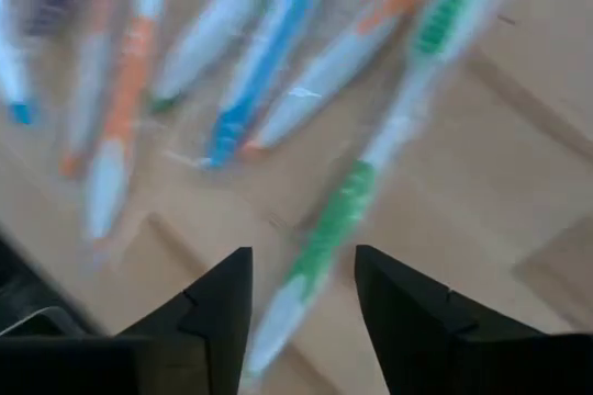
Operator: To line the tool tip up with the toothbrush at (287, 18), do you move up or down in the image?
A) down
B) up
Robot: B
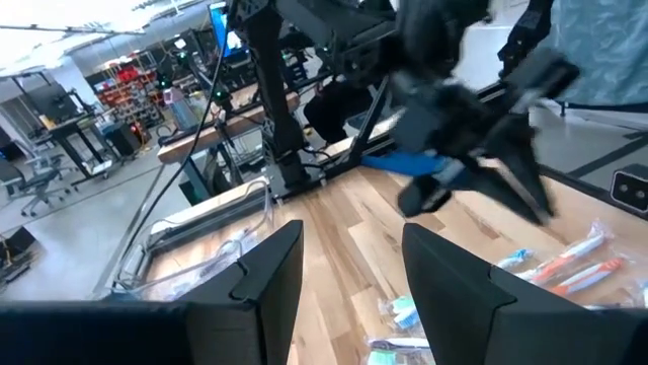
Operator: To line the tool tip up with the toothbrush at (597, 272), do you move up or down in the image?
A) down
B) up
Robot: A
